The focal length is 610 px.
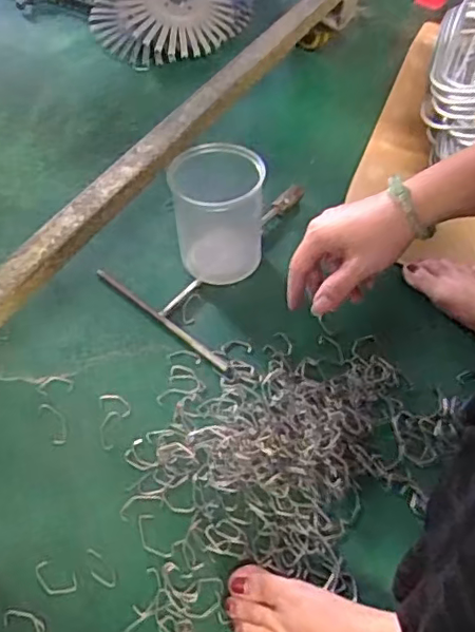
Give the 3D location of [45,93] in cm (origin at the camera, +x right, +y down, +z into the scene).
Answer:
(-29.5, -34.4, 89.1)

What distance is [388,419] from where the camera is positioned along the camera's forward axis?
0.676 metres

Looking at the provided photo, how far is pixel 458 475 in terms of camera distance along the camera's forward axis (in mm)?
270

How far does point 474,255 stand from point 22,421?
630mm

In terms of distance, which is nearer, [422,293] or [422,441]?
[422,441]

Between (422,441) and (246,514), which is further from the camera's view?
(422,441)

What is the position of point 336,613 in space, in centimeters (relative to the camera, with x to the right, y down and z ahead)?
(7.7, 23.6, 51.4)

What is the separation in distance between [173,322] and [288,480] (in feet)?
0.700

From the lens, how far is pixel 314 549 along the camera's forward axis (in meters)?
0.590

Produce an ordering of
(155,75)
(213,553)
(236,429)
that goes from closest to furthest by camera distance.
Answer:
(213,553), (236,429), (155,75)

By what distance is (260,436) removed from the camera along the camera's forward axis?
2.081ft

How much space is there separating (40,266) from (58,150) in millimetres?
371

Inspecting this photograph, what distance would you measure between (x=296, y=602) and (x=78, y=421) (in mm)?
261

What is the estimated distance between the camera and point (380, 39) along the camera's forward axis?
1.134 m

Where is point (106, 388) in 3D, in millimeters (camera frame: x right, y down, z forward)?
(-140, 77, 645)

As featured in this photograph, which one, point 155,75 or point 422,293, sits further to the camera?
point 155,75

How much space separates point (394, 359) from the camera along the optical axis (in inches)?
28.59

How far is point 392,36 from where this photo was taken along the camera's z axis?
115.6 centimetres

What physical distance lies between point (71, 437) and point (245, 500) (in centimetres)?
18.2

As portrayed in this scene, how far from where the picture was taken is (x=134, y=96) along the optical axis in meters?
0.918

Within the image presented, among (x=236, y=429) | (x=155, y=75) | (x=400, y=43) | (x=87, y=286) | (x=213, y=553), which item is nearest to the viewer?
(x=213, y=553)

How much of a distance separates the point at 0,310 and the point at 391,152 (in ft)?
2.135

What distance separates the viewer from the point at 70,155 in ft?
2.734
